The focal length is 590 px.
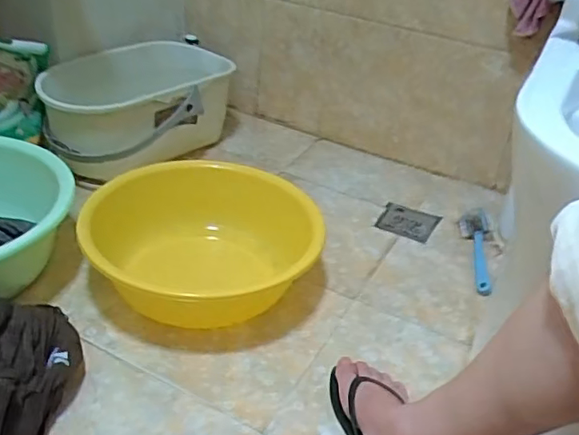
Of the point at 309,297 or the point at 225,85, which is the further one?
the point at 225,85

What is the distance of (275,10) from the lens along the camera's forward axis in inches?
43.95

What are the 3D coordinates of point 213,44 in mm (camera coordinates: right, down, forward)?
(-156, -353, 1196)

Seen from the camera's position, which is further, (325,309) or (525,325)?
(325,309)

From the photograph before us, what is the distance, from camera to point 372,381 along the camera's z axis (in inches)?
28.72

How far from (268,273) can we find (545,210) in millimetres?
441

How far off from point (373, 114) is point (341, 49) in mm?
156

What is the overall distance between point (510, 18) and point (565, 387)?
805 mm

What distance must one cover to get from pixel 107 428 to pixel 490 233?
73.1 cm

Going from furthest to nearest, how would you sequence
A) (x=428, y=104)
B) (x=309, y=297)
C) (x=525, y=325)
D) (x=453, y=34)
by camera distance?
1. (x=428, y=104)
2. (x=453, y=34)
3. (x=309, y=297)
4. (x=525, y=325)

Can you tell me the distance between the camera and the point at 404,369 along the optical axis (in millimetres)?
807

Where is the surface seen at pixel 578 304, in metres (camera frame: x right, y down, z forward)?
(0.203, 0.061, 0.412)

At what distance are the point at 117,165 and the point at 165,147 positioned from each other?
0.306 feet

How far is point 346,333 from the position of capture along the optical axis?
0.84 m

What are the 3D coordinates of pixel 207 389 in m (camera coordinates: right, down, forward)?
(-0.103, 0.216, 0.734)

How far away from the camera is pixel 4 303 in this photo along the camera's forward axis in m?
0.69

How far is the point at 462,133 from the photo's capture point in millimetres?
1193

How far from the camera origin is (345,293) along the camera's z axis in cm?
91.9

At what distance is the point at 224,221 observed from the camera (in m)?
0.94

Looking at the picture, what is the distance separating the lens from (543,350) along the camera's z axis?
0.46 m

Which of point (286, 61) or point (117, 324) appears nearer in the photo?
point (117, 324)

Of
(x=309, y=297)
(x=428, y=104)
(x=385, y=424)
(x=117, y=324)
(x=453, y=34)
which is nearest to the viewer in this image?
(x=385, y=424)

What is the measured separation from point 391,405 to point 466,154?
2.312 ft
